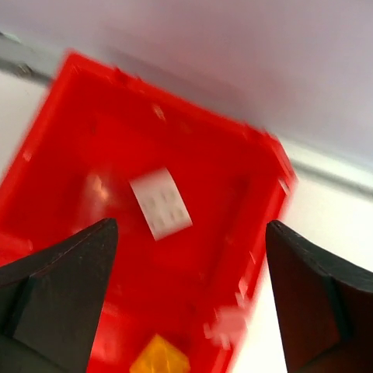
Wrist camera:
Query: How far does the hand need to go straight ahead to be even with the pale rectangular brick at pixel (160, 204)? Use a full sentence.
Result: Measured along the approach axis, the fingertips are short of the pale rectangular brick at pixel (160, 204) by 5.9 cm.
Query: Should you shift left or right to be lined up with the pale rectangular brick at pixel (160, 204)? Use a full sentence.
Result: Horizontally, the pale rectangular brick at pixel (160, 204) is offset from the gripper to the left.
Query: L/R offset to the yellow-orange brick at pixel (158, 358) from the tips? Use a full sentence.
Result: Taken left-right from the claw, the yellow-orange brick at pixel (158, 358) is located 2.5 cm left.
